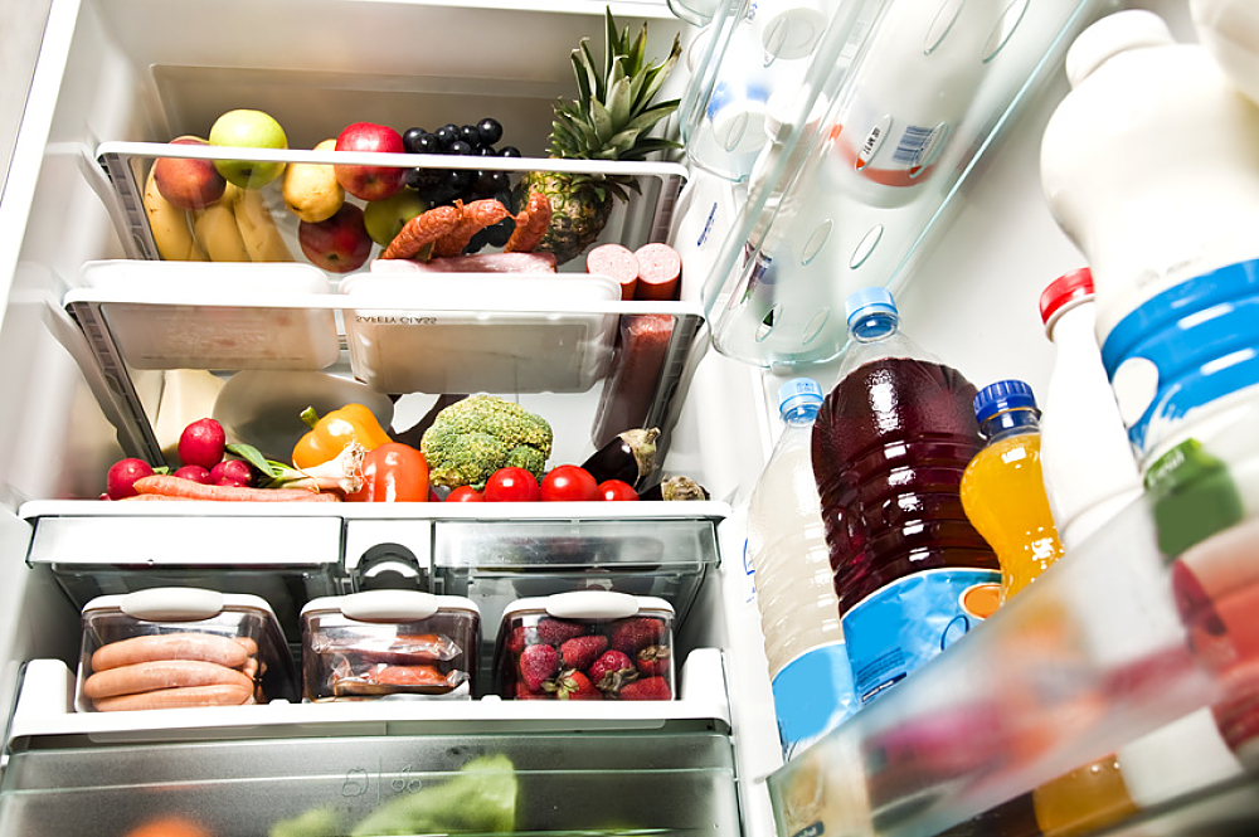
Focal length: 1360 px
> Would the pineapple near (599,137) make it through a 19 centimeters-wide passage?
yes
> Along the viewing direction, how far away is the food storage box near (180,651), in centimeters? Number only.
107.0
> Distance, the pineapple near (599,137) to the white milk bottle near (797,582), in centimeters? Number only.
69.4
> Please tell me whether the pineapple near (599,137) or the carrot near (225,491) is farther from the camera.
pineapple
